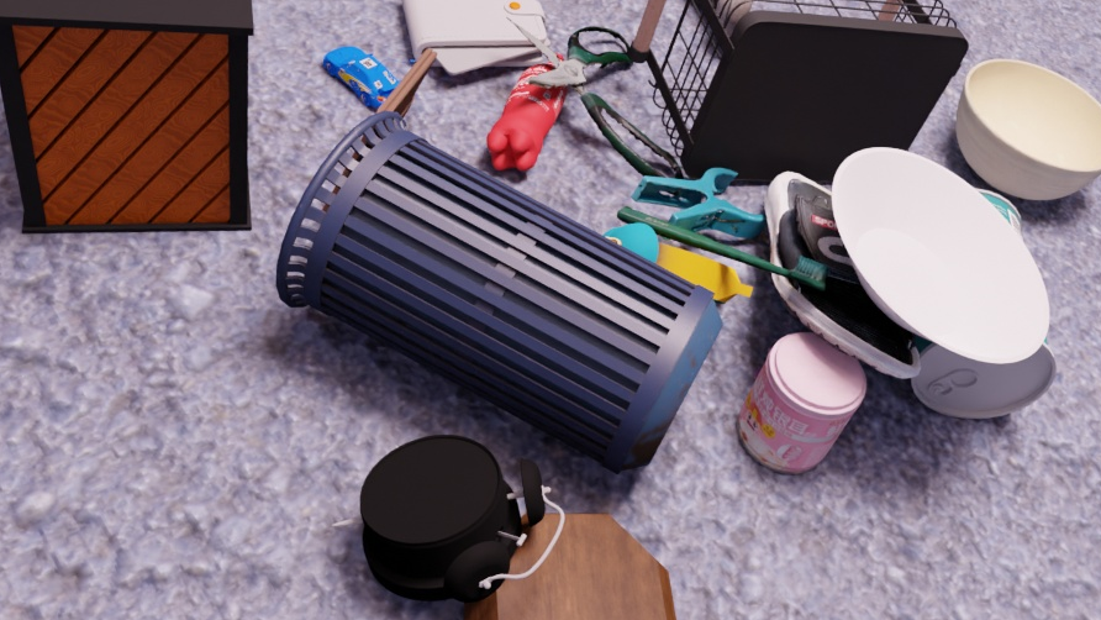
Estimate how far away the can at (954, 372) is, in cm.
85.0
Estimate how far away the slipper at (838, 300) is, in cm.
82.3
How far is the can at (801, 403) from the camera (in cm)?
75.5
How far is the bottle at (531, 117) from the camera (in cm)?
91.6
